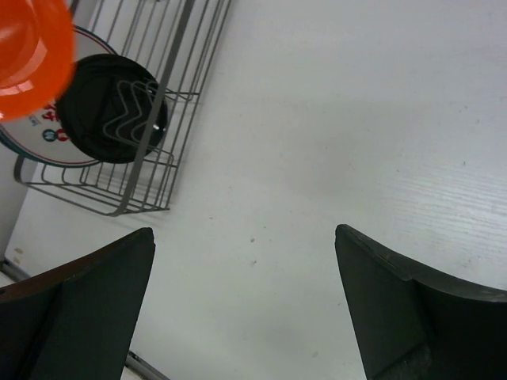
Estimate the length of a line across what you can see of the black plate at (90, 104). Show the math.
Actual size ~ 14.1 cm
Edges: (87, 154), (120, 56)
Size in pixels = sqrt((120 - 87)**2 + (154 - 56)**2) = 103 px
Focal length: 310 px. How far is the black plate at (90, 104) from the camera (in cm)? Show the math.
Distance from the camera = focal length * actual size / size in pixels = 310 * 14.1 / 103 = 42.4 cm
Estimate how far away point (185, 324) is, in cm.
40.7
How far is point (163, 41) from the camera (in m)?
0.538
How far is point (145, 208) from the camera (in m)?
0.470
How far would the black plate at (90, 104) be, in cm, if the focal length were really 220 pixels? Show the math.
Distance from the camera = focal length * actual size / size in pixels = 220 * 14.1 / 103 = 30.1 cm
